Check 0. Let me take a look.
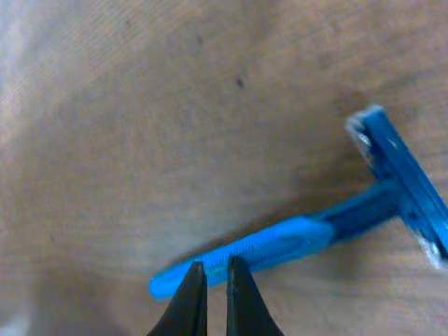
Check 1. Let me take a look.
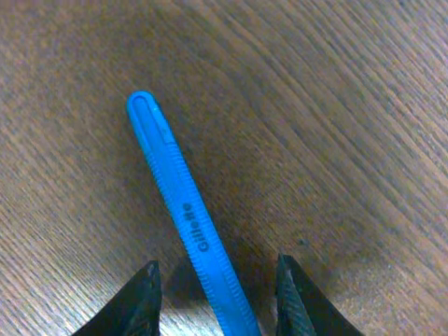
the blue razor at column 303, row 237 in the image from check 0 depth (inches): 3.6
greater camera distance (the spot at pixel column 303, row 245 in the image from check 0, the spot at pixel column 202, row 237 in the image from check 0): spot at pixel column 202, row 237 in the image from check 0
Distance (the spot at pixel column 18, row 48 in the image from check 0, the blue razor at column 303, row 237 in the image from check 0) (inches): 7.5
